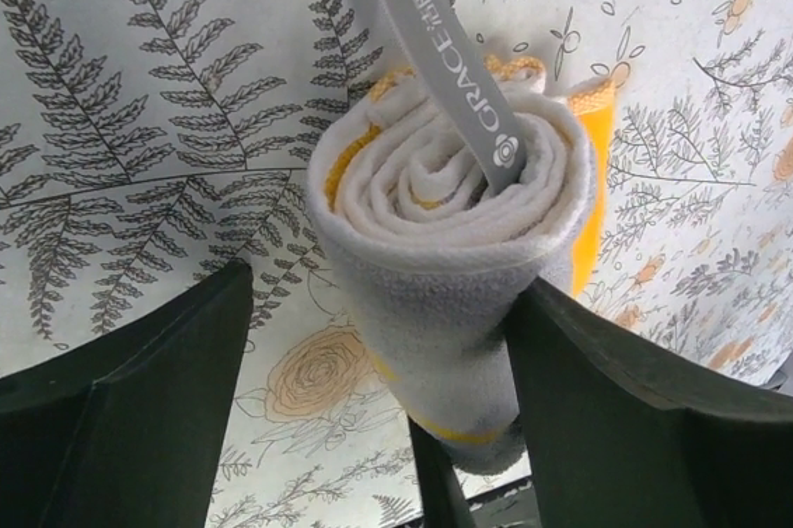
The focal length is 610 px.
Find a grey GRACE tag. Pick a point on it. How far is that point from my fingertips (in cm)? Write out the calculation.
Where the fingertips would meet: at (374, 278), depth ≈ 14.9 cm
Grey GRACE tag: at (442, 52), depth ≈ 11.9 cm
Ahead = object depth - fingertip depth = 11.9 - 14.9 = -3.0 cm
Right of the fingertips ≈ 1.4 cm
Down from the fingertips ≈ -4.9 cm
Distance = √(ahead² + right² + down²) = √((-3.0)² + 1.4² + (-4.9)²) = 5.9 cm
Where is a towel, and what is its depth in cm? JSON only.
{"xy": [437, 245], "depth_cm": 11.7}
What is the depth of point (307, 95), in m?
0.13
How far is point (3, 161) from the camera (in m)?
0.11
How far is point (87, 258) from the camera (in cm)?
12.5
